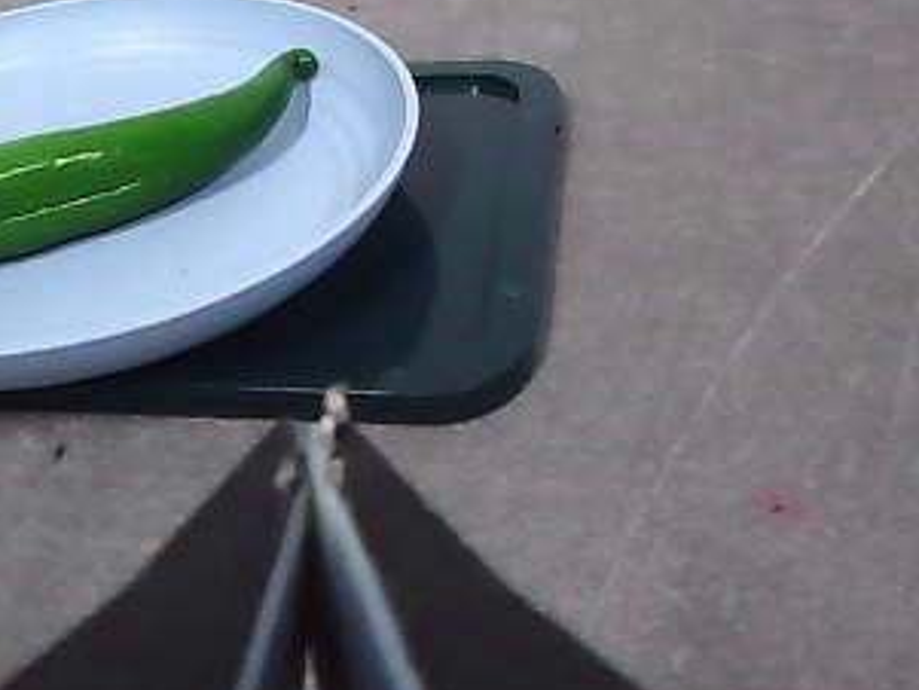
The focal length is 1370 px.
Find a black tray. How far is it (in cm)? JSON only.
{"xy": [486, 257], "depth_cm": 35.7}
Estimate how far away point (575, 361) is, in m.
0.323
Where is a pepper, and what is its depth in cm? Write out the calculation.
Pixel: (29, 187)
Edges: (18, 137), (48, 249)
Apparent size = √((48 − 18)² + (249 − 137)²) = 116 px
Physical size ≈ 3.1 cm
Depth = focal length × physical size ÷ apparent size = 1370 × 3.1 ÷ 116 = 36.6 cm
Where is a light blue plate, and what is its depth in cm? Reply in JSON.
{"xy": [322, 181], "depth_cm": 39.0}
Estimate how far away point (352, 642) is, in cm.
10.2
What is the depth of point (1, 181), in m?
0.364
